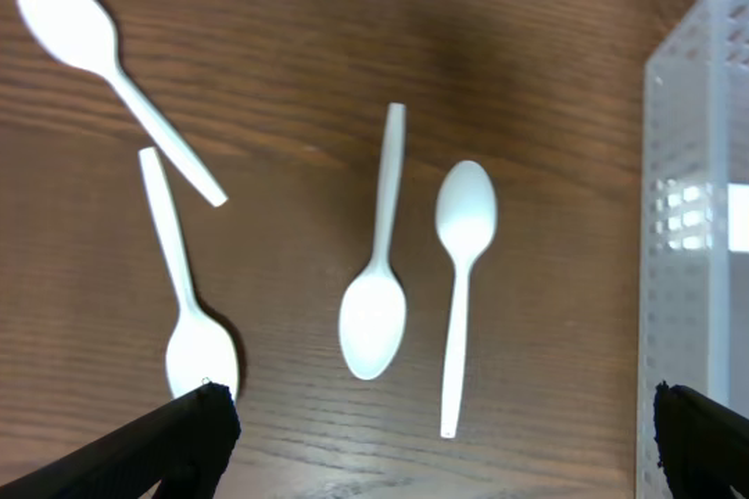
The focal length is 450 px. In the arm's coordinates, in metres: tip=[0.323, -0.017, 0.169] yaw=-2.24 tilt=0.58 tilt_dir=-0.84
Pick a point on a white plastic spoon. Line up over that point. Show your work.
White plastic spoon: pixel (71, 27)
Where the gripper would land: (405, 340)
Error right in the picture ≈ -0.203 m
Error up in the picture ≈ 0.185 m
Picture right, in the arm's axes = (cos(yaw), sin(yaw)) = (cos(-2.24), sin(-2.24)) = (-0.620, -0.784)
Picture up, in the arm's axes = (-sin(yaw), cos(yaw)) = (0.784, -0.620)
Move = error right × picture right + error up × picture up = -0.203 × (-0.620, -0.784) + 0.185 × (0.784, -0.620) = (0.271, 0.044) m
Target = tip + move = (0.323, -0.017) + (0.271, 0.044) = (0.594, 0.027) m
Distance to move = √(0.271² + 0.044²) = 0.275 m
Lined up before moving (within 0.02 m)? 0.275 ≥ 0.02, so no
